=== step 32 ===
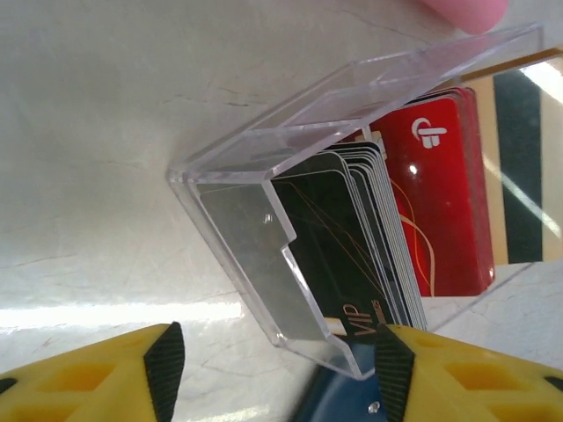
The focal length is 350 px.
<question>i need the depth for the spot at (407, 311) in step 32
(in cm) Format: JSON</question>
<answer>{"estimate_cm": 12.8}</answer>
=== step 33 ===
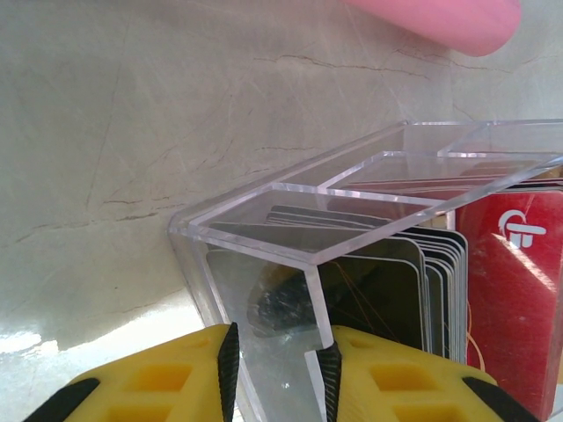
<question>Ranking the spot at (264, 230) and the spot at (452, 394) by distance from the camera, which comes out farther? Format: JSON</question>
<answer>{"estimate": "spot at (264, 230)"}</answer>
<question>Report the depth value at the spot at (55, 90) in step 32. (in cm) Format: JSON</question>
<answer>{"estimate_cm": 10.3}</answer>
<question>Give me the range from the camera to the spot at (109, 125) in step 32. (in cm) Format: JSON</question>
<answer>{"estimate_cm": 11.3}</answer>
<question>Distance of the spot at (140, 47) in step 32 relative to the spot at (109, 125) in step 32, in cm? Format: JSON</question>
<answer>{"estimate_cm": 2.7}</answer>
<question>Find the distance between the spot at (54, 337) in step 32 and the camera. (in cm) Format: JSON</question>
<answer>{"estimate_cm": 12.2}</answer>
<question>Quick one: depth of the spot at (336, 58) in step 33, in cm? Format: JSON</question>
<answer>{"estimate_cm": 10.9}</answer>
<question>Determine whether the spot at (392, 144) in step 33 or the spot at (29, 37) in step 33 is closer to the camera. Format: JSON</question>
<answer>{"estimate": "spot at (29, 37) in step 33"}</answer>
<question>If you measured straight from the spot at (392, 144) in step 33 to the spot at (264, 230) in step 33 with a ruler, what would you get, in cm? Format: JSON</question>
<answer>{"estimate_cm": 7.1}</answer>
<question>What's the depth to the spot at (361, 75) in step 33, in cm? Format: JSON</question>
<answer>{"estimate_cm": 11.5}</answer>
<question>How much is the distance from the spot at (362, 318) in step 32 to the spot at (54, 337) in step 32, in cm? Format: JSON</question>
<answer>{"estimate_cm": 11.5}</answer>
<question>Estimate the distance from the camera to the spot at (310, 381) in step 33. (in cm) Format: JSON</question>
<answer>{"estimate_cm": 8.8}</answer>
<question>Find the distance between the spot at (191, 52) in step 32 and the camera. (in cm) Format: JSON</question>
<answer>{"estimate_cm": 11.9}</answer>
